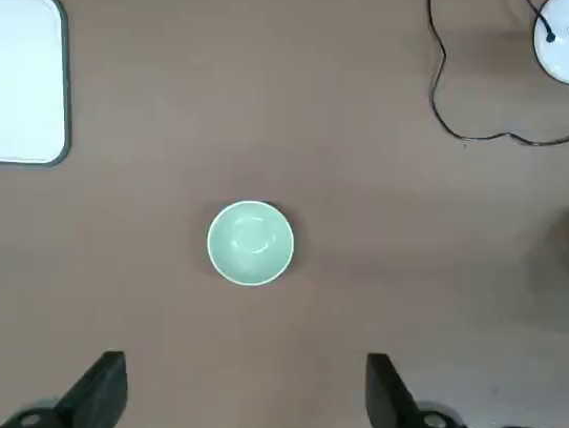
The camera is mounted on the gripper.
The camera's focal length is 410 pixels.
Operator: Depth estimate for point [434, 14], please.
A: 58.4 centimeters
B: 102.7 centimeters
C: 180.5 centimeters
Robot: A
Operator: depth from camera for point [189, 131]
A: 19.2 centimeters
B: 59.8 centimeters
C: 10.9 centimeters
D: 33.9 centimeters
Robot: B
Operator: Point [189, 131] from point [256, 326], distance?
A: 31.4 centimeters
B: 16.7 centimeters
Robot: A
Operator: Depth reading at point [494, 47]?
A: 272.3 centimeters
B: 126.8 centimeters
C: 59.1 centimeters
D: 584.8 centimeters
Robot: C
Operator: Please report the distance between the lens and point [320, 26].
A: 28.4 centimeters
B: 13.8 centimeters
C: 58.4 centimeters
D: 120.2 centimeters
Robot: C
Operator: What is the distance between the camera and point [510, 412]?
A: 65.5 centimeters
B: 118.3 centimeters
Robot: A
